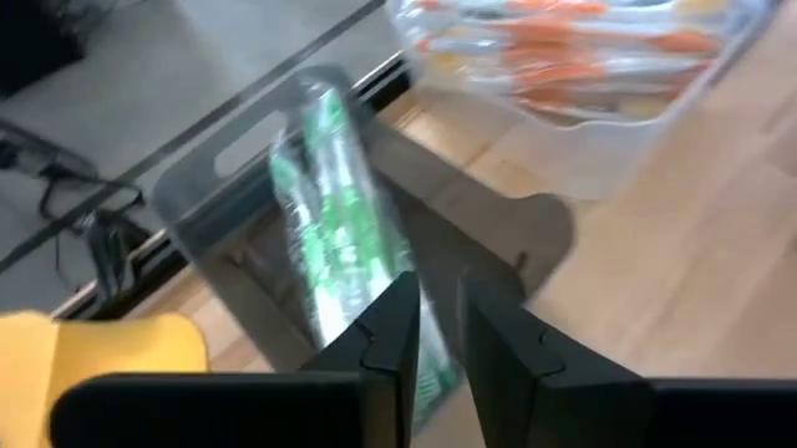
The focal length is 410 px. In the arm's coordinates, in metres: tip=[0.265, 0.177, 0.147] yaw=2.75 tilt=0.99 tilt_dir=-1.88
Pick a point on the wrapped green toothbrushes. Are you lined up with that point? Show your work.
Wrapped green toothbrushes: pixel (343, 213)
Where the gripper would land if it went straight down: (450, 410)
Error right in the picture ≈ -0.051 m
Error up in the picture ≈ 0.090 m
Picture right, in the arm's axes = (cos(yaw), sin(yaw)) = (cos(2.75), sin(2.75)) = (-0.924, 0.382)
Picture up, in the arm's axes = (-sin(yaw), cos(yaw)) = (-0.382, -0.924)
Move = error right × picture right + error up × picture up = -0.051 × (-0.924, 0.382) + 0.090 × (-0.382, -0.924) = (0.013, -0.103) m
Target = tip + move = (0.265, 0.177) + (0.013, -0.103) = (0.278, 0.074) m
Distance to move = √(0.013² + (-0.103)²) = 0.104 m
Lined up (within 0.02 m)? 0.104 ≥ 0.02, so no
